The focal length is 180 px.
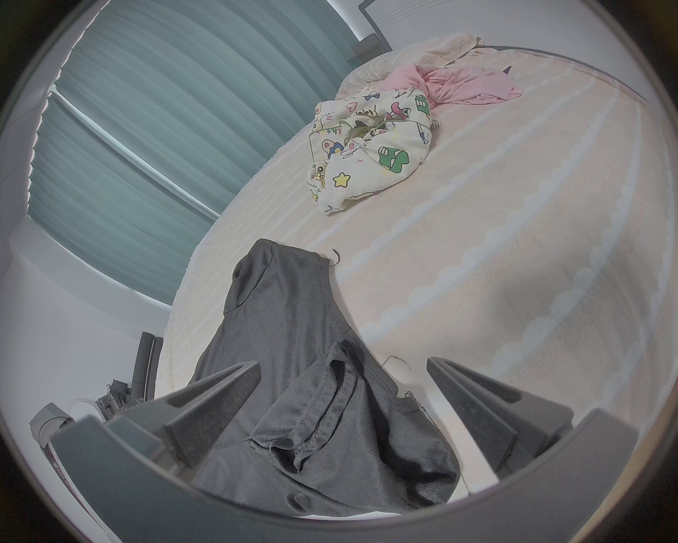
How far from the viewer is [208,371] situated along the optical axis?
0.290 m

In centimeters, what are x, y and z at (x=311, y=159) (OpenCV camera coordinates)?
(-8.0, -32.7, 48.0)

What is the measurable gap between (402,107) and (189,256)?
7.192ft

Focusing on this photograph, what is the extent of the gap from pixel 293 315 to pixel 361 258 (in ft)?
0.344

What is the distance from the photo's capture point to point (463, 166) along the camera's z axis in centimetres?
17.4

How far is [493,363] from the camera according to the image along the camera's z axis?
9.3 cm

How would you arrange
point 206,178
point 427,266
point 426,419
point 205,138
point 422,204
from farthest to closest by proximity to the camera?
1. point 206,178
2. point 205,138
3. point 422,204
4. point 427,266
5. point 426,419

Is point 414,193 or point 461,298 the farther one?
point 414,193

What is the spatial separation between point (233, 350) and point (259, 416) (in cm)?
12.8

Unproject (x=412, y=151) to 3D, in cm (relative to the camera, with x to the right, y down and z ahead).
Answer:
(9.7, -15.7, 20.4)

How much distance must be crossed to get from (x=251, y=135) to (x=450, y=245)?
5.070 feet

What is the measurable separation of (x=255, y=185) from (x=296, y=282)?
813 millimetres

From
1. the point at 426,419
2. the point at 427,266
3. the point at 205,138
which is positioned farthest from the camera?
the point at 205,138

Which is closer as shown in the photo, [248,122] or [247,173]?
[248,122]

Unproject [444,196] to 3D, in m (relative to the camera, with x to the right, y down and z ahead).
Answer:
(0.115, -0.082, 0.174)

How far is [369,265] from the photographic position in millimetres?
193

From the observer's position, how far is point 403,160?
8.18 inches

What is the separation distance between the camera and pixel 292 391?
0.160 m

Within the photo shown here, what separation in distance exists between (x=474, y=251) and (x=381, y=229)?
0.334ft

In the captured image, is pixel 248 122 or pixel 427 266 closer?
pixel 427 266

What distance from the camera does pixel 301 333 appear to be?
197mm

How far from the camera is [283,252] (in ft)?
0.888

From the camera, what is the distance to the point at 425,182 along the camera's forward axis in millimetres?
197
